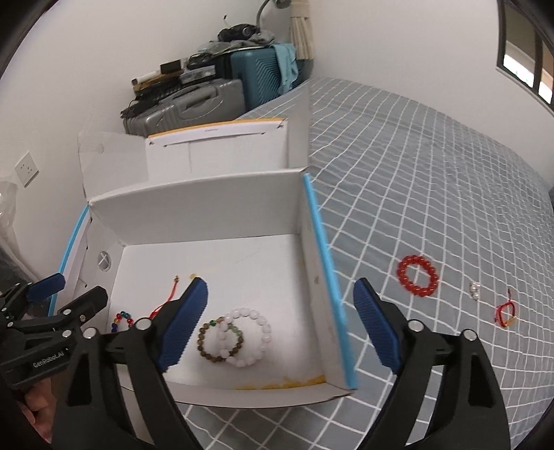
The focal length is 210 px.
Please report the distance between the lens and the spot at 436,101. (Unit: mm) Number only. 695
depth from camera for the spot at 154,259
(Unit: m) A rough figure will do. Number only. 0.30
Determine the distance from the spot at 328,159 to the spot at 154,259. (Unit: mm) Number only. 433
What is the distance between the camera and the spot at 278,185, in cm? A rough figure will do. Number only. 25
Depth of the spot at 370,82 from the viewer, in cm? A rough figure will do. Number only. 84
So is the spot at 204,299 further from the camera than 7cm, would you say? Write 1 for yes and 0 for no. 1
